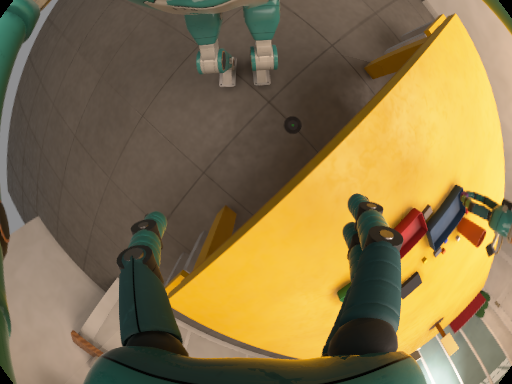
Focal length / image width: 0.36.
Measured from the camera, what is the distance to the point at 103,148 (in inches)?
43.26

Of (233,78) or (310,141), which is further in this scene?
(310,141)

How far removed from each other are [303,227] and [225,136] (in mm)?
852

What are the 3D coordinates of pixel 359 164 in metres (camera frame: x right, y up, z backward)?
(0.223, 0.059, -0.357)

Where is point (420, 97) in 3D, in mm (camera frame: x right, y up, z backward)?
(411, 236, -292)

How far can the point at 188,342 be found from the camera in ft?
5.231

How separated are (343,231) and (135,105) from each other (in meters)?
1.404

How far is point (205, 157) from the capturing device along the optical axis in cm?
113.4

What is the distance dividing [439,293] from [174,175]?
6.076 ft

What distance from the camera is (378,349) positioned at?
24 mm

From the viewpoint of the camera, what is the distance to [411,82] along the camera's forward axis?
0.282 meters

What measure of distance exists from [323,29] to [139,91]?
4.258 feet

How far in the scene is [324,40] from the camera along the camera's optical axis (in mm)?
859

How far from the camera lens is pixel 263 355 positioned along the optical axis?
2092 millimetres

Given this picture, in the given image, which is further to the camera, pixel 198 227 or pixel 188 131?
pixel 198 227

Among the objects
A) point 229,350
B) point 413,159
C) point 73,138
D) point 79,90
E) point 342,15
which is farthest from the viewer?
point 229,350

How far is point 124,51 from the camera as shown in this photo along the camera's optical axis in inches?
33.44

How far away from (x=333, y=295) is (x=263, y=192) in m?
0.810

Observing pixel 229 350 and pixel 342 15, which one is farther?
pixel 229 350

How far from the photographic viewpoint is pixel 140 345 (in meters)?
0.033

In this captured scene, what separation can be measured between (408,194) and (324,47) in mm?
1050

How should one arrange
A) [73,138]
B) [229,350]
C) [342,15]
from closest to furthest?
[342,15] → [73,138] → [229,350]

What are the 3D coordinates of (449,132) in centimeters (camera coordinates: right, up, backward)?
(56.7, 17.4, -31.3)
